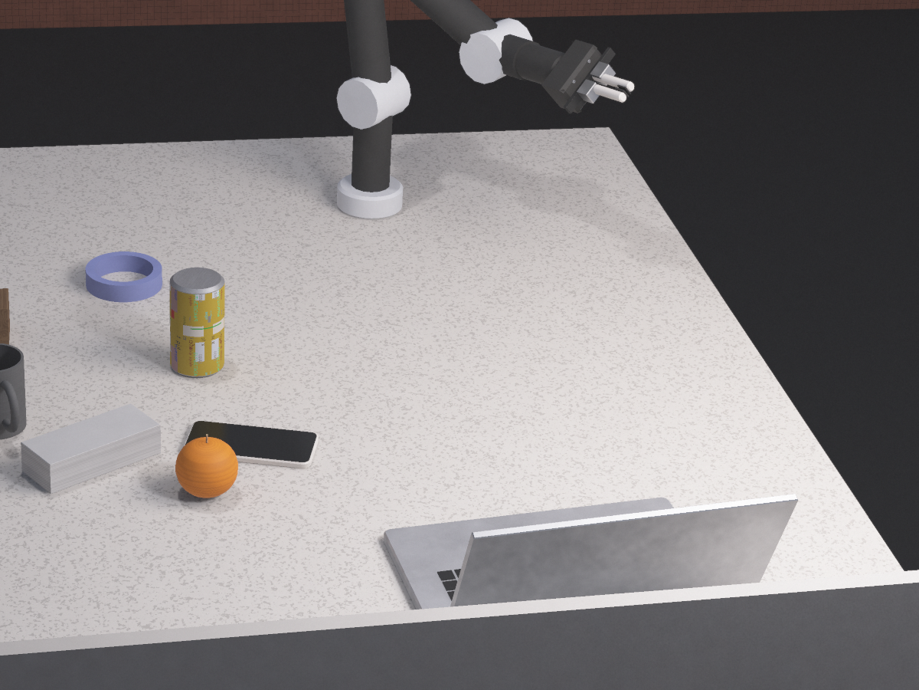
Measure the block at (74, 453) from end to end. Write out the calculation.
Actual size ≈ 16.1 cm
Edge pixels: (23, 472), (158, 424)
Size in pixels = √((158 − 23)² + (472 − 424)²) = 143 px
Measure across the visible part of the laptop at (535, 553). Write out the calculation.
Actual size ≈ 42.1 cm
Edge pixels: (395, 564), (781, 534)
Size in pixels = √((781 − 395)² + (564 − 534)²) = 387 px
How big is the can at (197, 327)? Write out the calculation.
Actual size ≈ 13.3 cm
Edge pixels: (197, 267), (197, 377)
Size in pixels = 377 − 267 = 110 px
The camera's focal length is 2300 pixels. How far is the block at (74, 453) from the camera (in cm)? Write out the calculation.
Distance = focal length × actual size / size in pixels = 2300 × 16.1 / 143 = 259.0 cm
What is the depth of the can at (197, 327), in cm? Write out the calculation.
Distance = focal length × actual size / size in pixels = 2300 × 13.3 / 110 = 278.1 cm
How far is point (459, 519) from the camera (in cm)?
255.8
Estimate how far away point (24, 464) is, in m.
2.586
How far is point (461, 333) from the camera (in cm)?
294.0
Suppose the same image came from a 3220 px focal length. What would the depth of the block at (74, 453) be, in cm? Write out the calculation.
Distance = focal length × actual size / size in pixels = 3220 × 16.1 / 143 = 362.5 cm
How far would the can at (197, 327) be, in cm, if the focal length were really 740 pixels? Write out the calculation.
Distance = focal length × actual size / size in pixels = 740 × 13.3 / 110 = 89.5 cm
